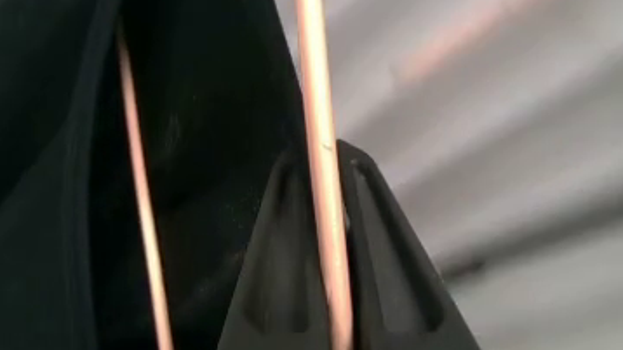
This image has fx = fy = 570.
Prompt: Tell me the distance between the camera and pixel (522, 241).
Response: 4.0 feet

Prompt: how far away is pixel (594, 171) from the camera in this shot
Response: 3.6 feet

Prompt: Check whether the distance from the camera to pixel (481, 192) is below 2 feet.
Response: no

Prompt: What's the z-distance of pixel (554, 316) from the camera?
Response: 4.1 feet

